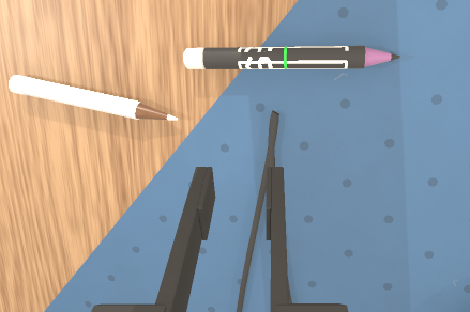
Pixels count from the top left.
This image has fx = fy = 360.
Input: to reach the pen at column 284, row 58 do the jaws go right? True or false?
Output: true
Input: How close are the fingertips to the pencil at column 85, row 98, distance-wise, in cm? Round it.
Output: 12
Input: Whether the spot at pixel column 150, row 262 is to the gripper's right. True or false?
Output: false
Input: For alignment with the spot at pixel column 311, row 292, is a left correction of the hand required? True or false?
Output: false
Input: How far does the arm still need to advance before the fingertips are even with the pen at column 284, row 58, in cm? Round it.
Output: 7
